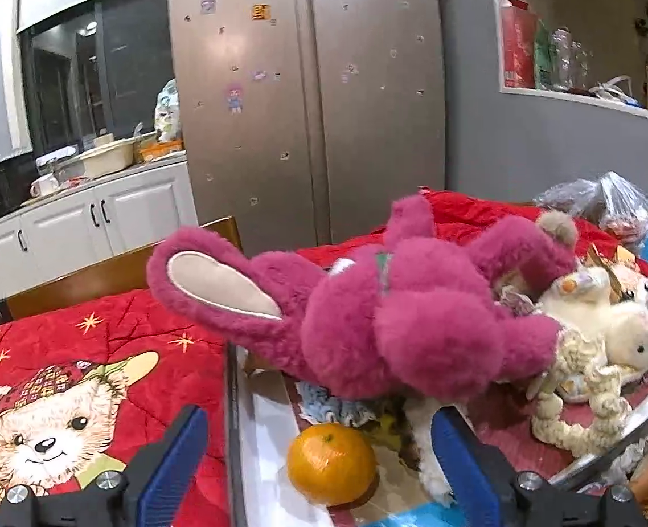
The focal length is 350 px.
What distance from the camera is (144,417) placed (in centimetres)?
19.2

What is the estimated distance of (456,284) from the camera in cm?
13.5

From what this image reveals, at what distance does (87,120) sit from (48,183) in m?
0.47

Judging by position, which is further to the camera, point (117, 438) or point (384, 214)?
point (384, 214)

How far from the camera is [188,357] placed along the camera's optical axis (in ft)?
0.80

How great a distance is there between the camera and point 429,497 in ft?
0.43

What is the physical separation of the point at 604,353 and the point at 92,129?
2.16 metres

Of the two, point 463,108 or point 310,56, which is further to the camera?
point 463,108

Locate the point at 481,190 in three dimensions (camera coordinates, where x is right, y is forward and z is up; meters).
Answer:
(0.556, 1.142, 0.275)

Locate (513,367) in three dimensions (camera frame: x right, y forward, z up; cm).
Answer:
(8.2, 13.0, -4.2)

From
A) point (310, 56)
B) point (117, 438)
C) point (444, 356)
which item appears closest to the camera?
point (444, 356)

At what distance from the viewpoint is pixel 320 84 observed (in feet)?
3.33

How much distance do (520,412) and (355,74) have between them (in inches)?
43.58

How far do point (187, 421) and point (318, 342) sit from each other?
0.07 metres

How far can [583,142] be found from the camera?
67.8cm

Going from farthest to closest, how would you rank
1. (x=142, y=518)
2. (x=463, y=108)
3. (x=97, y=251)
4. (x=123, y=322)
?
(x=97, y=251) → (x=463, y=108) → (x=123, y=322) → (x=142, y=518)

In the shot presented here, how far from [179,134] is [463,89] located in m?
1.20

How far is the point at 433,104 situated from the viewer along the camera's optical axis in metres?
1.12

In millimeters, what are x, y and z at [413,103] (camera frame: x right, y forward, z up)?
(308, 1108, 567)

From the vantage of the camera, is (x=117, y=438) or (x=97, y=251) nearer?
(x=117, y=438)

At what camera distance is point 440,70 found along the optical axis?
107.6 centimetres

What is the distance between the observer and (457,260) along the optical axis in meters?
0.15

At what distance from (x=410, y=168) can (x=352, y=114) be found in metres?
0.29
